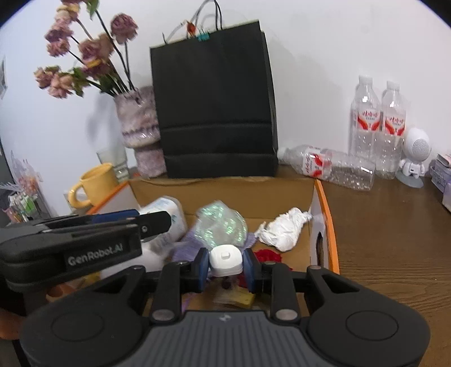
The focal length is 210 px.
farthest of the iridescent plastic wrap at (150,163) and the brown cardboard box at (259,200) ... the iridescent plastic wrap
